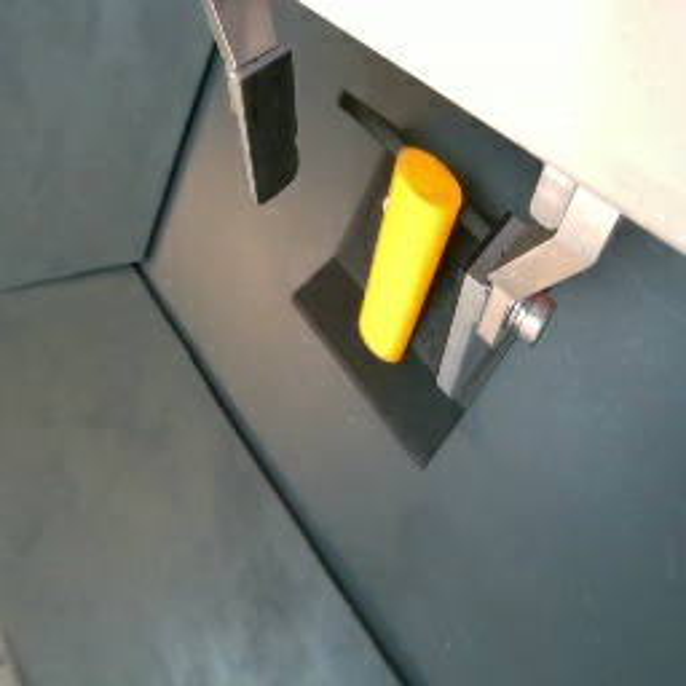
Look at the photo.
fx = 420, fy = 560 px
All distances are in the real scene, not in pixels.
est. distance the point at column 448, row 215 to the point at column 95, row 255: 35.9 cm.
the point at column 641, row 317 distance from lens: 21.5 cm.
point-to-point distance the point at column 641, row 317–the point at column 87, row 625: 39.8 cm.
